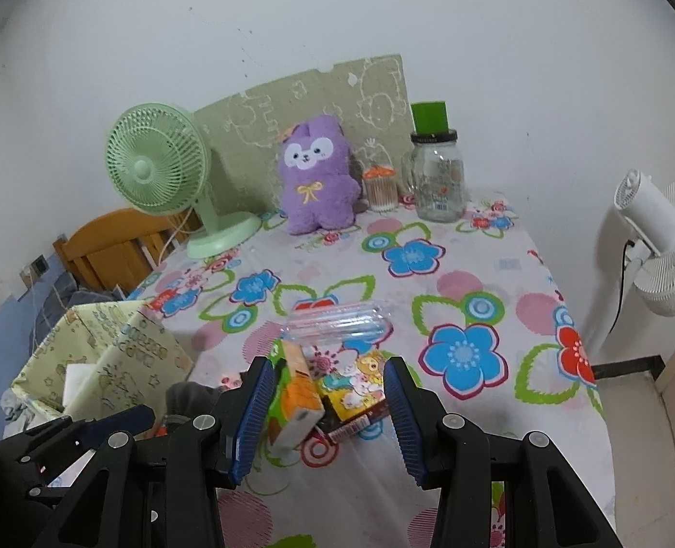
Find the real distance, not the image one, between the surface at (509, 114) and the surface at (547, 100).
a. 3.8 inches
b. 2.4 inches
a. 3.8 inches
Find the real distance, not the image one, between the surface at (459, 432) and the surface at (328, 535).
a. 5.8 inches
b. 8.6 inches
c. 12.7 inches
a. 5.8 inches
Find the real distance, not the image one, between the surface at (454, 88) and the surface at (101, 400).
a. 11.9 inches
b. 55.7 inches
c. 25.7 inches
d. 120.8 inches
c. 25.7 inches
